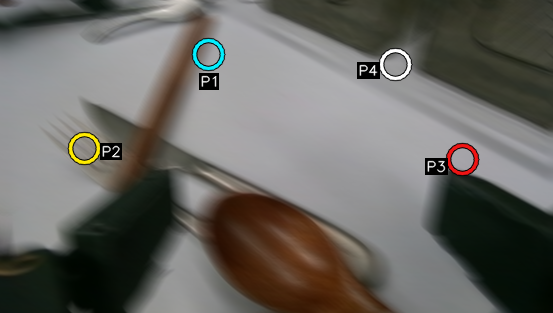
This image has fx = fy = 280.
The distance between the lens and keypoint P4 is 21 cm.
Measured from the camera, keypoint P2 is 20 cm away.
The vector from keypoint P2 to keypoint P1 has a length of 13 cm.
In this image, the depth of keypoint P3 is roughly 15 cm.
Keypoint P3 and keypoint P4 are 9 cm apart.
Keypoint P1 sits 25 cm from the camera.
